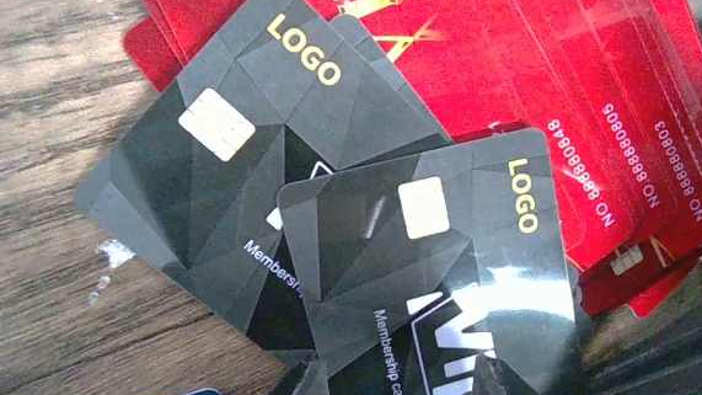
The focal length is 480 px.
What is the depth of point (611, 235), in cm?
10.8
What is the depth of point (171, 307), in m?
0.089
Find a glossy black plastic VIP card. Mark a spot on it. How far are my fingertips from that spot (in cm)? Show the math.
Where the fingertips would meet: at (401, 389), depth ≈ 9.5 cm
Glossy black plastic VIP card: at (427, 255), depth ≈ 9.6 cm
Ahead = object depth - fingertip depth = 9.6 - 9.5 = 0.1 cm
Right of the fingertips ≈ 0.5 cm
Down from the fingertips ≈ -2.6 cm
Straight-line distance = √(ahead² + right² + down²) = √(0.1² + 0.5² + (-2.6)²) = 2.6 cm
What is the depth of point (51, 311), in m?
0.082
